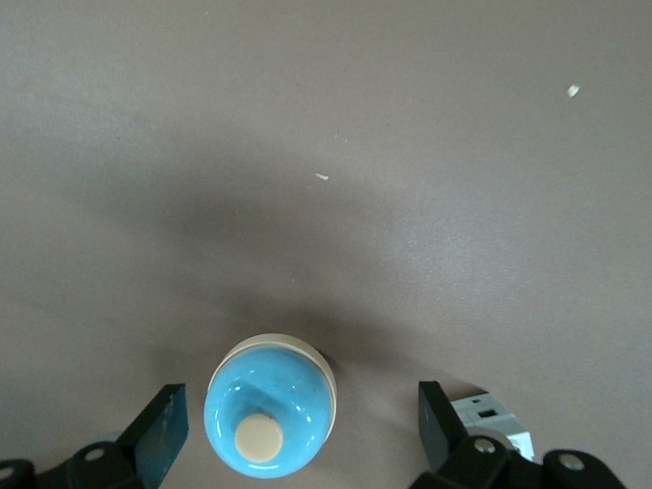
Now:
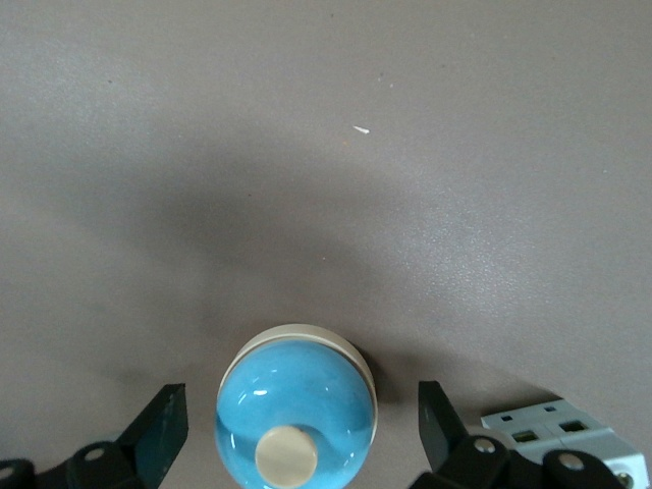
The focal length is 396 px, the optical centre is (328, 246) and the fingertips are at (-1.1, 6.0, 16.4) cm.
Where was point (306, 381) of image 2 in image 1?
[276, 379]
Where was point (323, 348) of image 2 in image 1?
[292, 354]
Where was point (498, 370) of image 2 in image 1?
[435, 368]
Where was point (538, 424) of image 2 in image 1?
[462, 412]
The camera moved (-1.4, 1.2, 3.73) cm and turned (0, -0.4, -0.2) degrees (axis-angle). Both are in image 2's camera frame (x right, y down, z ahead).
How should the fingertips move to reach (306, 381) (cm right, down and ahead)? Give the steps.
In image 1: (276, 379)
Lens distortion: small
Without the rotation = (276, 379) rotated by (0, 0.4, 0.2) degrees = (278, 379)
Shift in x = 278 − 306 = -28 px
Pixels from centre = 278 − 328 = -50 px
Depth = (focal length × move right − pixels from centre × move ahead) / shift = (396 × (-1.4) − (-50) × 3.73) / (-28) = (-554.4 − (-186.5)) / (-28) = -367.9 / (-28) = 13.1 cm
Right of the camera = (x − centre x) × depth / focal length = (306 − 328) × 13.1 / 396 = -0.7 cm
Down from the camera = (y − centre y) × depth / focal length = (381 − 246) × 13.1 / 396 = 4.5 cm
From the fingertips = (right, down, depth) − fingertips = (-0.7, 4.5, 13.1) − (-1.1, 6.0, 16.4) = (0.4, -1.5, -3.3) cm
Is that point where the fingertips would close? no
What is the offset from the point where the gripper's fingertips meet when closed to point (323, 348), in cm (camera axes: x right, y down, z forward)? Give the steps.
In image 1: (292, 354)
Lens distortion: small
Without the rotation = (292, 354) rotated by (0, 0.4, 0.2) degrees = (294, 354)
Shift in x = 294 − 323 = -29 px
Pixels from centre = 294 − 328 = -34 px
Depth = (focal length × move right − pixels from centre × move ahead) / shift = (396 × (-1.4) − (-34) × 3.73) / (-29) = (-554.4 − (-126.82)) / (-29) = -427.58 / (-29) = 14.7 cm
Right of the camera = (x − centre x) × depth / focal length = (323 − 328) × 14.7 / 396 = -0.2 cm
Down from the camera = (y − centre y) × depth / focal length = (348 − 246) × 14.7 / 396 = 3.8 cm
From the fingertips = (right, down, depth) − fingertips = (-0.2, 3.8, 14.7) − (-1.1, 6.0, 16.4) = (0.9, -2.2, -1.7) cm
Is that point where the fingertips would close? no
